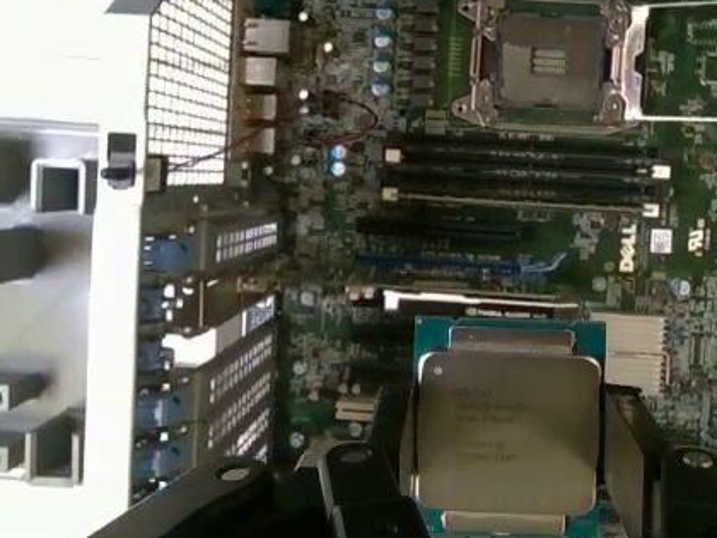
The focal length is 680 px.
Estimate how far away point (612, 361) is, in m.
0.366
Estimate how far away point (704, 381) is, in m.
0.377
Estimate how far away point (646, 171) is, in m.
0.366
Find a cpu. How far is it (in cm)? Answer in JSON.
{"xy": [502, 427], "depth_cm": 15.9}
